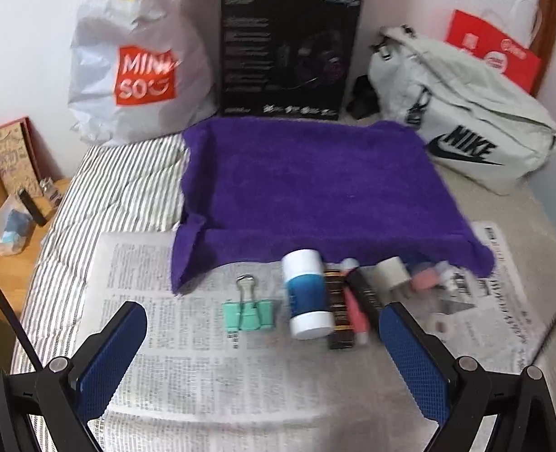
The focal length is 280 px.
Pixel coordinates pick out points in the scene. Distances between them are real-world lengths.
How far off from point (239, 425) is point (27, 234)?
0.608m

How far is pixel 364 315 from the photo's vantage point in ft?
0.779

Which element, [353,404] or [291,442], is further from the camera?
[353,404]

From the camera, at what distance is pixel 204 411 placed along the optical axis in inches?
7.14

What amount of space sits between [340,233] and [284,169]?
0.139 metres

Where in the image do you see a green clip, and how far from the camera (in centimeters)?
(249,315), 23.2 centimeters

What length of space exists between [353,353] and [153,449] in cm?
19.3

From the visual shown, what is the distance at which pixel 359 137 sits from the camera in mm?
403

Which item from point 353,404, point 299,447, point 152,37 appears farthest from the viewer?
point 152,37

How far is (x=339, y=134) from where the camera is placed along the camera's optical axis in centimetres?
39.8

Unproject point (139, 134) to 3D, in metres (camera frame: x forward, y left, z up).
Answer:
(0.374, 0.213, 0.142)

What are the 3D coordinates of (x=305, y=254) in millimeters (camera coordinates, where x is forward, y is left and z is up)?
(250, -25, -26)

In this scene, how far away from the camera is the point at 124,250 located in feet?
0.875

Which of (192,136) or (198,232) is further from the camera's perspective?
(192,136)

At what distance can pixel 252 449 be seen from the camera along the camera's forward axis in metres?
0.163

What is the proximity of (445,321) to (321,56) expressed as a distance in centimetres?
40.3

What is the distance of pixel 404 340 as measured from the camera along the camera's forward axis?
0.087 m

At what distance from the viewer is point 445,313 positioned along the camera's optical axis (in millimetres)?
255
